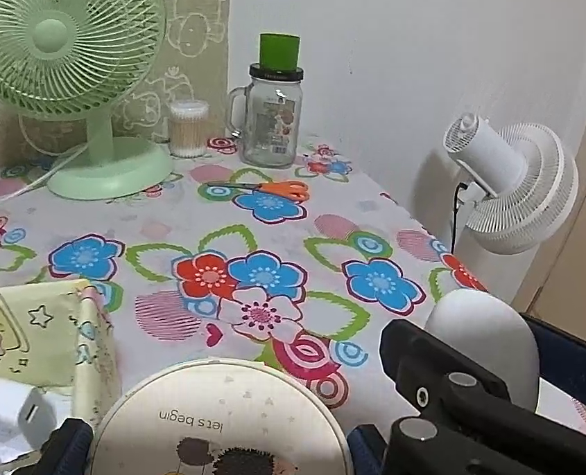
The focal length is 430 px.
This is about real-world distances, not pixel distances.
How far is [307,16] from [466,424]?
2.288 feet

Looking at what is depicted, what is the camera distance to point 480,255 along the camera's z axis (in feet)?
3.92

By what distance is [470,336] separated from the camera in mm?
132

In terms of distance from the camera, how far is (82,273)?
36.1 centimetres

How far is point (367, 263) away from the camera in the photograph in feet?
1.42

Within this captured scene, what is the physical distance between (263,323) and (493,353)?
233mm

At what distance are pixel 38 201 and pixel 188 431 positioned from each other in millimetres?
476

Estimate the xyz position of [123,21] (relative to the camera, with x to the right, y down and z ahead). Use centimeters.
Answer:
(-15.0, -21.8, 35.3)

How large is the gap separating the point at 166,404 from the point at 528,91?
111.9cm

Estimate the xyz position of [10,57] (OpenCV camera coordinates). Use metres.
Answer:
(-0.266, -0.197, 0.333)

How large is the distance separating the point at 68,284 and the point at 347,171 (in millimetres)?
485

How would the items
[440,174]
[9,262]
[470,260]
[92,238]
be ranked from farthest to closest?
[470,260] → [440,174] → [92,238] → [9,262]

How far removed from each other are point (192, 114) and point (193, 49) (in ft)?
0.39

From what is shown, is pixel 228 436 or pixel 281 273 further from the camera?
pixel 281 273

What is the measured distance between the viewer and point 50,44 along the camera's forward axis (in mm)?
330

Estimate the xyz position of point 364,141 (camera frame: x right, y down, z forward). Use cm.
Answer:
(14.4, -19.1, 82.5)

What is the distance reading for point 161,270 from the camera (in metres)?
0.38

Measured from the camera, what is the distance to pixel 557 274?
1.20 metres

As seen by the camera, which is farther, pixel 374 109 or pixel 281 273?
pixel 374 109

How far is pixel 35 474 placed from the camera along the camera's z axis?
2.68 inches

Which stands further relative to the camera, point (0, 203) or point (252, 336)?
point (0, 203)

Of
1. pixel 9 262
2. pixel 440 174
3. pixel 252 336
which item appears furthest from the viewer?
pixel 440 174

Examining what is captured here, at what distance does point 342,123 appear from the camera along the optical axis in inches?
30.80
